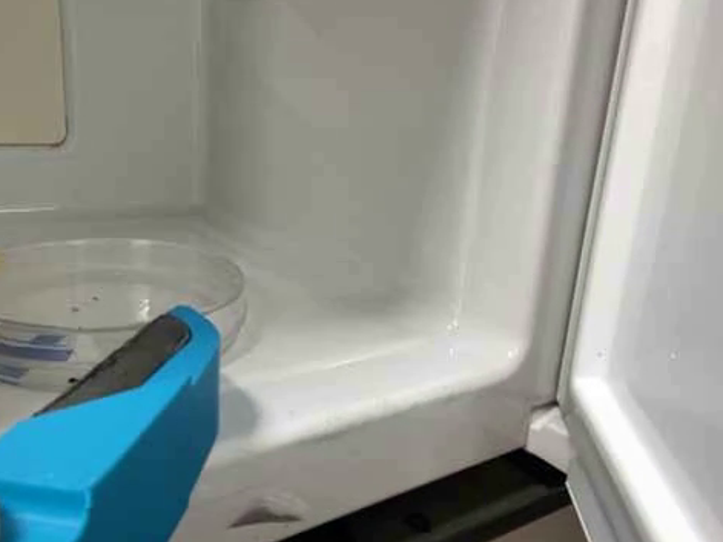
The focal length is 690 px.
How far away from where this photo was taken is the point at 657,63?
0.546 feet

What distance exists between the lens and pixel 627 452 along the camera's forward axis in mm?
166

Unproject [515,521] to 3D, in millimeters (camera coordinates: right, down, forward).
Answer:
(42, 68, 192)

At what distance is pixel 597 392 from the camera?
7.33 inches

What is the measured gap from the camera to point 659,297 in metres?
0.166

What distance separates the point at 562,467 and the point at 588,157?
0.085 metres

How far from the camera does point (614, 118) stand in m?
0.175

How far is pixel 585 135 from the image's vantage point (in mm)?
178

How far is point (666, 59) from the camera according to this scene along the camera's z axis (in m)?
0.164

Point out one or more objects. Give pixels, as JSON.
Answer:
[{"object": "petri dish", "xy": [99, 278]}]

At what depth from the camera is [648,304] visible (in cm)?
17.0

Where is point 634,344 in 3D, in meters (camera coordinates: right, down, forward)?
(0.068, 0.018, 0.176)
